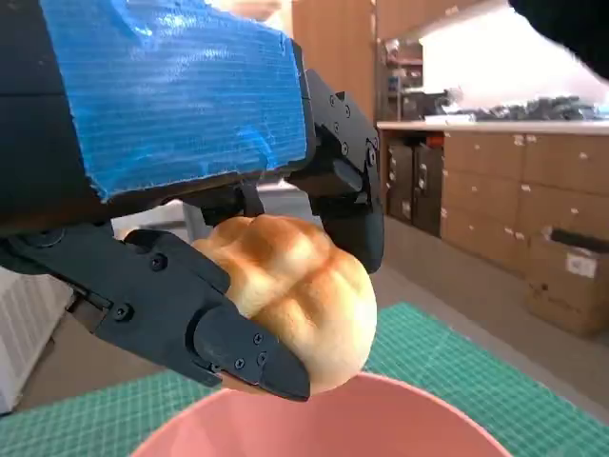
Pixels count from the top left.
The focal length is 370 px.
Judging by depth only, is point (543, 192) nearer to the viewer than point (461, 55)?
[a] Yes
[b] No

a

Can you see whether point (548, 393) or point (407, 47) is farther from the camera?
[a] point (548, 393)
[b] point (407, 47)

b

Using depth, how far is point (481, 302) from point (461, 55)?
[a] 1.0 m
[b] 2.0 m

b

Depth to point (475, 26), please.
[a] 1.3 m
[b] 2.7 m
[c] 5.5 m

b

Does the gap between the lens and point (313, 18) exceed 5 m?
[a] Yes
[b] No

b

